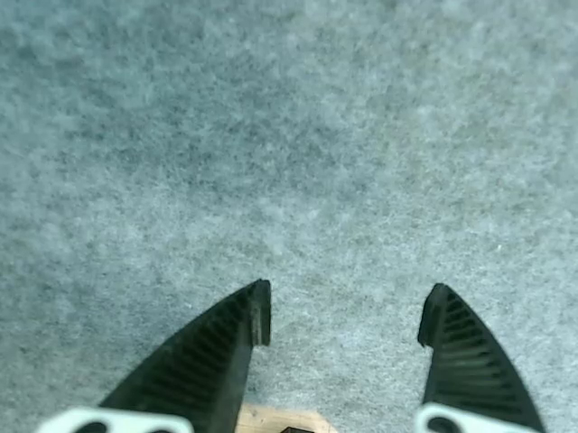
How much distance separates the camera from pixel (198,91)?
around 134mm
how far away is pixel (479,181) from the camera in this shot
around 144mm
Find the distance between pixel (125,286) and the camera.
around 157mm
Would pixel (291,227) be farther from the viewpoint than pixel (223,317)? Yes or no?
yes
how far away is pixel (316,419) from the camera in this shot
around 178mm
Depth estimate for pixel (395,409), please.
around 177mm
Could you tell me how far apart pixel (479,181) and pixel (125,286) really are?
around 137mm
